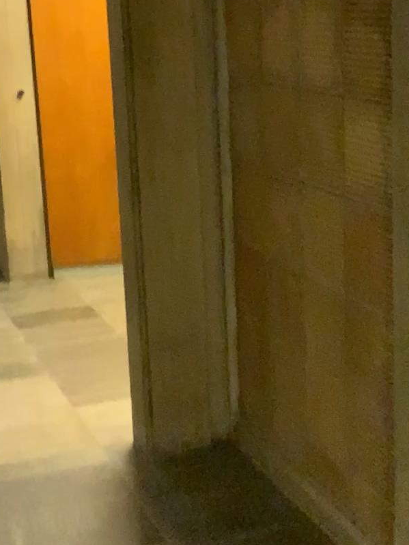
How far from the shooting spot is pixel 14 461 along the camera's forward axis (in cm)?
363

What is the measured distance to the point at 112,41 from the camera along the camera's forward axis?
3.24m

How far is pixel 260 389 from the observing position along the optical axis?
338 centimetres

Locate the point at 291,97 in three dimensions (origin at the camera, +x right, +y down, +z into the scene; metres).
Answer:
(0.24, -0.47, 2.94)

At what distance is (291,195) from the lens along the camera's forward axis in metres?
3.01

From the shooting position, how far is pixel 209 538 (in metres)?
3.06

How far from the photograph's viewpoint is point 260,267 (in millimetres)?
3259

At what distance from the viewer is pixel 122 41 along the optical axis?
3206 millimetres

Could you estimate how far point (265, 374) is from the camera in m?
3.33

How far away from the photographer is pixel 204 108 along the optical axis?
342 centimetres
